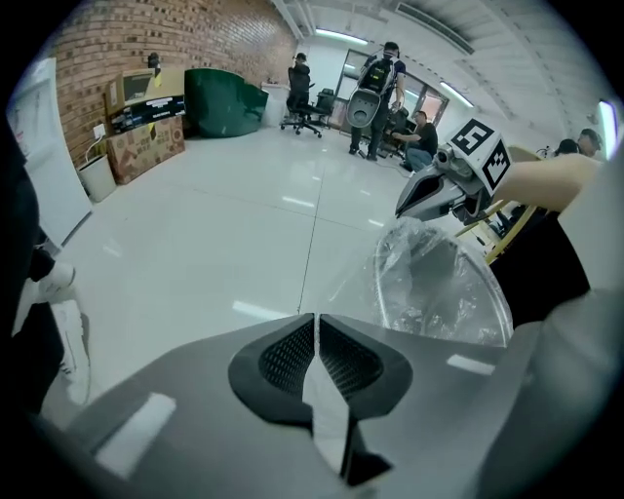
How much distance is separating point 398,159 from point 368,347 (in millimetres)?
4050

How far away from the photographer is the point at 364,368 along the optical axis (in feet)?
0.207

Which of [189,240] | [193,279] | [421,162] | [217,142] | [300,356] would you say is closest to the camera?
[300,356]

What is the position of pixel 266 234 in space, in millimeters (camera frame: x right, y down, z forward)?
(-166, -35, 500)

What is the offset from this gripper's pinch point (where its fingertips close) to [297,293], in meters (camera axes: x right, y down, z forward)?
(-0.052, 0.082, 0.278)

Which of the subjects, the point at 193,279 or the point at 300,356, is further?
the point at 193,279

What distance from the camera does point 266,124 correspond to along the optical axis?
1.901 meters

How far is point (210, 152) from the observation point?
89.7cm

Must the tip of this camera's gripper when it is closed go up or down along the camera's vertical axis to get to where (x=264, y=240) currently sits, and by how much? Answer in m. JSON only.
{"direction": "up", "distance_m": 0.067}

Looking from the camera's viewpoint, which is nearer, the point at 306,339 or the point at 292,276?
the point at 306,339

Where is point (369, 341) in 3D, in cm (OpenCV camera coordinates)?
(3.0, 5.3, 6.9)

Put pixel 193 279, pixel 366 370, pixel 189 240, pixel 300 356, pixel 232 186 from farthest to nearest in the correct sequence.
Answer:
pixel 232 186 → pixel 189 240 → pixel 193 279 → pixel 300 356 → pixel 366 370

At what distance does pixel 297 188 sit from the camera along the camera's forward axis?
0.757 meters

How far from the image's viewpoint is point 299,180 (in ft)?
2.706

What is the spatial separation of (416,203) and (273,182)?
2.371 ft

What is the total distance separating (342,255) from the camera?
1.703 ft

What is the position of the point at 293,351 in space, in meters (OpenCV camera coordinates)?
(-0.013, 0.068, 0.080)

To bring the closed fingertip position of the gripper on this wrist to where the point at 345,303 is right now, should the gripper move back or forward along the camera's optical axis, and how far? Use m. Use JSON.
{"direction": "forward", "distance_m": 0.290}

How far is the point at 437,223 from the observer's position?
3.172 feet

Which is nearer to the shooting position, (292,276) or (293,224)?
(292,276)

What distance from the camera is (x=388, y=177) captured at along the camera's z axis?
1410mm

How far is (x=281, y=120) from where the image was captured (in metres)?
2.052

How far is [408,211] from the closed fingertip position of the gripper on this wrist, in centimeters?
19.4

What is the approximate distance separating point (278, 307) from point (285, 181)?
0.672m

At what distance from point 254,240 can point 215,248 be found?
12.8 centimetres

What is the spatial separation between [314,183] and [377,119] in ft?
5.071

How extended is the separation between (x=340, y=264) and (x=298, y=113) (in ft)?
8.385
